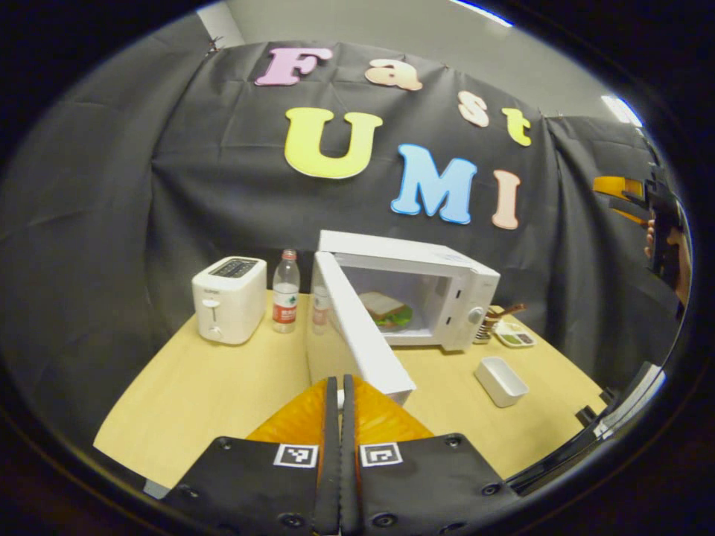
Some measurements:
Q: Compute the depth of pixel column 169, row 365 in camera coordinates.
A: Roughly 33.5cm.
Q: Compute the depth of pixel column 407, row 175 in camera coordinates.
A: Roughly 81.8cm.
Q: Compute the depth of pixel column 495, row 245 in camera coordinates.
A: Roughly 96.9cm.
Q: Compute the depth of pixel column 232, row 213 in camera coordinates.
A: Roughly 68.9cm.
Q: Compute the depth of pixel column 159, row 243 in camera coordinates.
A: Roughly 63.4cm.
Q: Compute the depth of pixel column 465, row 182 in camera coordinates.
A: Roughly 86.7cm.
